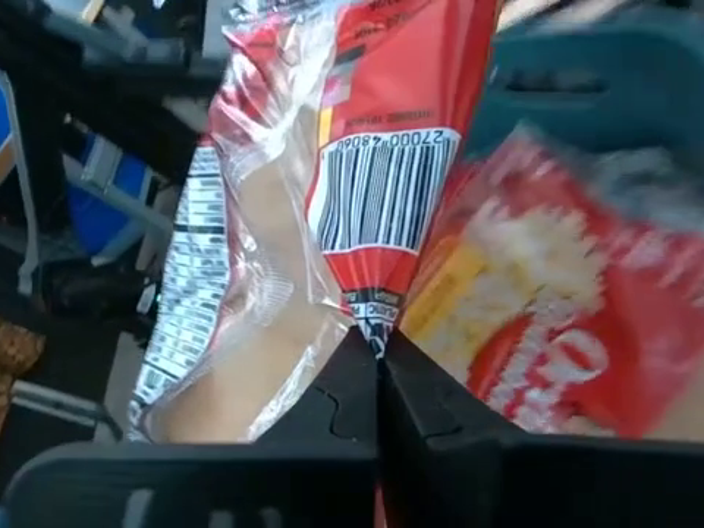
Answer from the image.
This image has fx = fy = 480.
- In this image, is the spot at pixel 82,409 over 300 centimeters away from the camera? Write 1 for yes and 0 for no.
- 0
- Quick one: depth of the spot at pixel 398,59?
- Around 11.3 centimeters.
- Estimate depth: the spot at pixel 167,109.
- Around 29.3 centimeters.
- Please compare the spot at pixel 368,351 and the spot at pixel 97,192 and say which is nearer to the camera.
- The spot at pixel 368,351.
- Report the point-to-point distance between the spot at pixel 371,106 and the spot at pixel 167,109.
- Around 22.6 centimeters.
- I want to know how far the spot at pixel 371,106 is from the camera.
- Around 11.2 centimeters.
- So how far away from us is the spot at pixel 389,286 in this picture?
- Around 9.9 centimeters.
